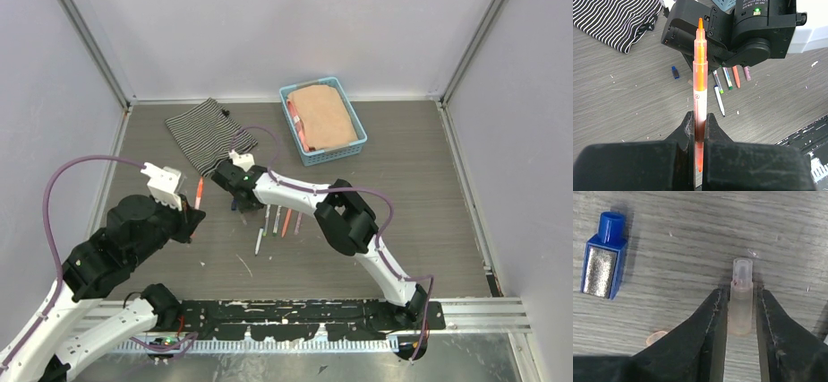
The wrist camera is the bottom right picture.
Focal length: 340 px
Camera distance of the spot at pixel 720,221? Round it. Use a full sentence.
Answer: The camera sees the spot at pixel 720,221 at a depth of 14 centimetres.
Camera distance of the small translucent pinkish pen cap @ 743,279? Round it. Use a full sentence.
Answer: The camera sees the small translucent pinkish pen cap @ 743,279 at a depth of 14 centimetres.
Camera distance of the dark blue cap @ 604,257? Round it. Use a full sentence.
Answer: The camera sees the dark blue cap @ 604,257 at a depth of 14 centimetres.
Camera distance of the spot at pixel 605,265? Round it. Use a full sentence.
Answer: The camera sees the spot at pixel 605,265 at a depth of 14 centimetres.
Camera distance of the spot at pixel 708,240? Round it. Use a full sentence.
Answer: The camera sees the spot at pixel 708,240 at a depth of 14 centimetres.
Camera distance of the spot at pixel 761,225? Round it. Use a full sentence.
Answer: The camera sees the spot at pixel 761,225 at a depth of 14 centimetres.
